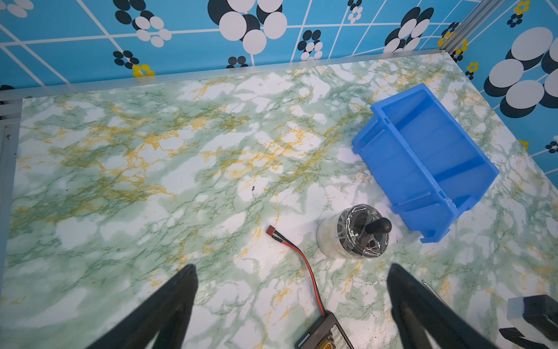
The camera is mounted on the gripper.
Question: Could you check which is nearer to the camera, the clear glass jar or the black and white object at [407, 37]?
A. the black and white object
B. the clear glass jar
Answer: B

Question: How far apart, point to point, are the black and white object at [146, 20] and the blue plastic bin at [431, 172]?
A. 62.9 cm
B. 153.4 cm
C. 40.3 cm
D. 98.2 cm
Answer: A

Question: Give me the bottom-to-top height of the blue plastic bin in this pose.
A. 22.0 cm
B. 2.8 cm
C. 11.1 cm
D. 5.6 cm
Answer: C

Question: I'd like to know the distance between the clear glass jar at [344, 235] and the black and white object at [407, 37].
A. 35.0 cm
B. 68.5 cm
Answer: B

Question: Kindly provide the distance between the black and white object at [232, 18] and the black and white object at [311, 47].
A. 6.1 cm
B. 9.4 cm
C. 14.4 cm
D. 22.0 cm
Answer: D

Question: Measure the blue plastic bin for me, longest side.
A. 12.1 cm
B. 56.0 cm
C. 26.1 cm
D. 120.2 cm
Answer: C

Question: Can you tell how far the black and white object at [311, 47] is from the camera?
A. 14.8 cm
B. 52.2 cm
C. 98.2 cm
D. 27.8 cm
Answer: B

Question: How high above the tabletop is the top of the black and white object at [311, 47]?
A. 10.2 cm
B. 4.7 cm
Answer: B

